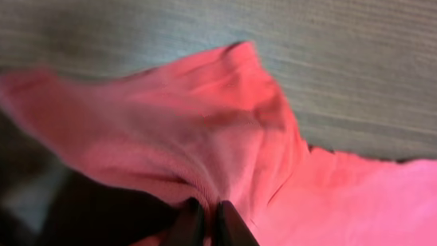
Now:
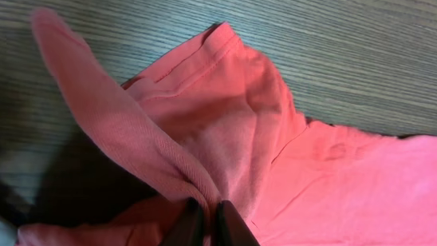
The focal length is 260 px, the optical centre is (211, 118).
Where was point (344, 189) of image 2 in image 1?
[346, 215]
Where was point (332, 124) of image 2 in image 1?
[332, 151]
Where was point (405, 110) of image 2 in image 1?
[402, 136]
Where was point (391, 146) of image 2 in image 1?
[391, 171]
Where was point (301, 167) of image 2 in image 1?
[303, 194]
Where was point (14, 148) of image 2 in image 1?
[25, 181]
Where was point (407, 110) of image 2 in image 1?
[405, 136]
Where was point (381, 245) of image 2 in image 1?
out of view
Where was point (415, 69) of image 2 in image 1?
[410, 96]
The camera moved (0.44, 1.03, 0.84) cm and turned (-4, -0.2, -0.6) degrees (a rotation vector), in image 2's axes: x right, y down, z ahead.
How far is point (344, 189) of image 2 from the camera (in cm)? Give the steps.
Match in image 1: (346, 215)
Lens distortion: small
Corrected for the turn = (346, 215) rotated by (4, 0.2, 0.6) degrees = (343, 196)
Shift in y = 196 - 189 = 7 px, too small to triangulate
Depth ~ 26.6 cm
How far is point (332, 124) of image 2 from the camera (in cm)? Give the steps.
Match in image 1: (332, 151)
Lens distortion: small
Corrected for the turn = (332, 151) rotated by (4, 0.2, 0.6) degrees = (332, 134)
Shift in y = 134 - 124 = 10 px
Pixels from centre = 134 - 118 = 16 px
Depth = (focal length * move down - pixels from centre * move ahead) / shift = (260 * 1.03 - 16 * 0.84) / 10 = (267.8 - 13.44) / 10 = 254.36 / 10 = 25.4 cm
